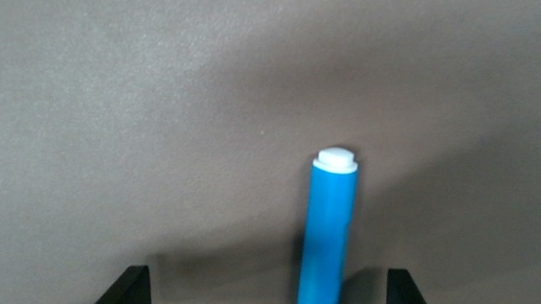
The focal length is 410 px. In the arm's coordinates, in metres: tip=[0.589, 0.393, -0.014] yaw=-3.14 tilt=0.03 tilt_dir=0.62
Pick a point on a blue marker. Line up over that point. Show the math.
Blue marker: at (328, 266)
Spot straight below the gripper: (273, 278)
Offset right in the picture ≈ 0.021 m
Offset up in the picture ≈ 0.013 m
Picture right, in the arm's axes = (cos(yaw), sin(yaw)) = (cos(-3.14), sin(-3.14)) = (-1.000, -0.002)
Picture up, in the arm's axes = (-sin(yaw), cos(yaw)) = (0.002, -1.000)
Move = offset right * picture right + offset up * picture up = 0.021 * (-1.000, -0.002) + 0.013 * (0.002, -1.000) = (-0.021, -0.013) m
Target = tip + move = (0.589, 0.393) + (-0.021, -0.013) = (0.568, 0.380) m
Length of the move = sqrt((-0.021)^2 + (-0.013)^2) = 0.025 m
Lined up before moving (within 0.02 m)? 0.025 >= 0.02, so no
